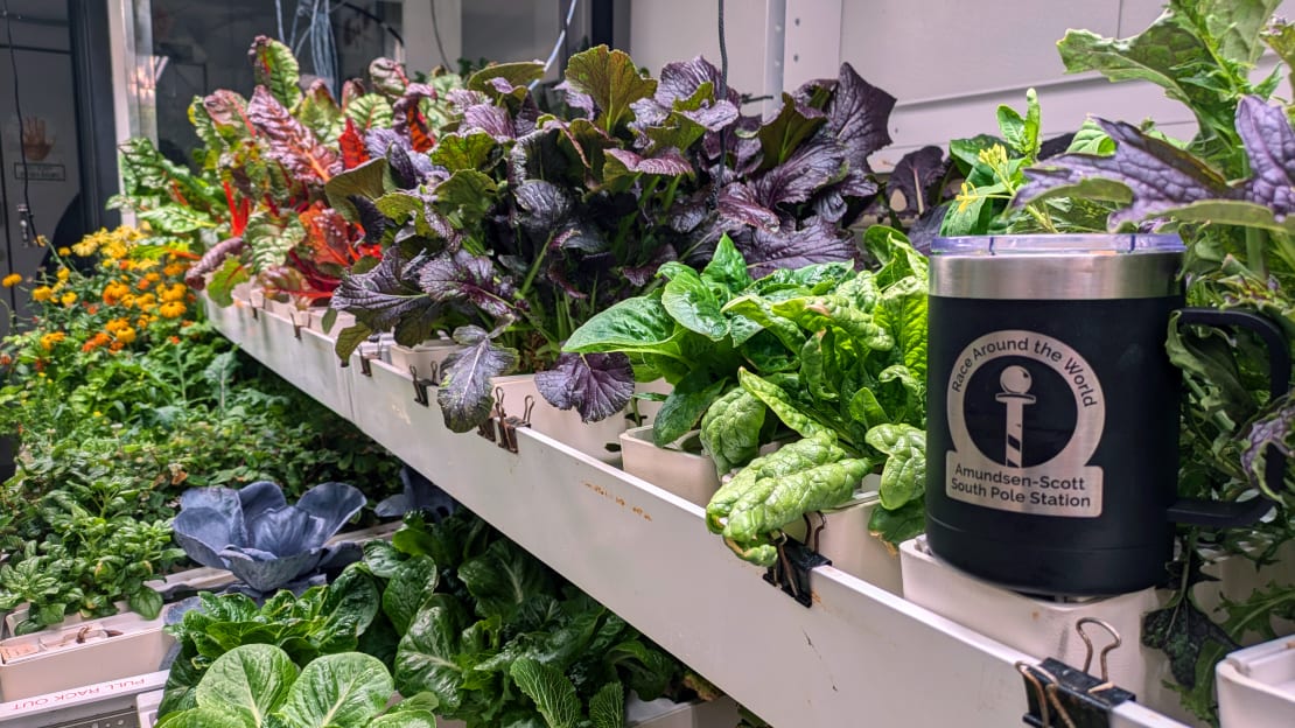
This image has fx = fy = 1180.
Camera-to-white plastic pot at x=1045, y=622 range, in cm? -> 43.1
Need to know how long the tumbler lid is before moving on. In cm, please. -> 8.8
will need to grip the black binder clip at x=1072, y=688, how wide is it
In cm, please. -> 3.0
